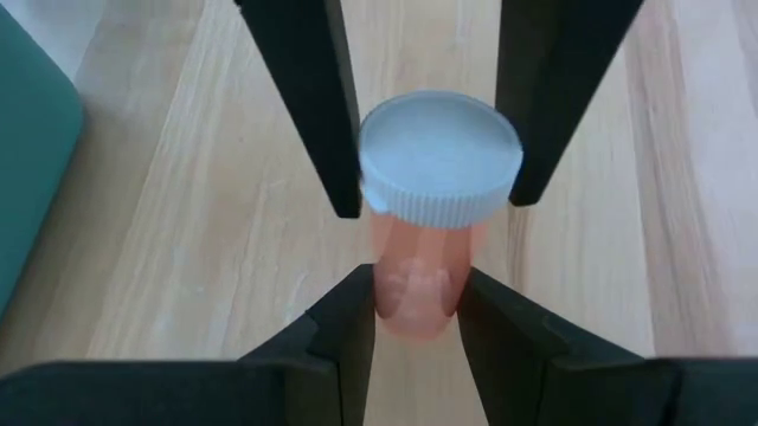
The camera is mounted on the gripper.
the pink medicine bottle span across: 21 mm
the pink medicine bottle depth: 58 mm
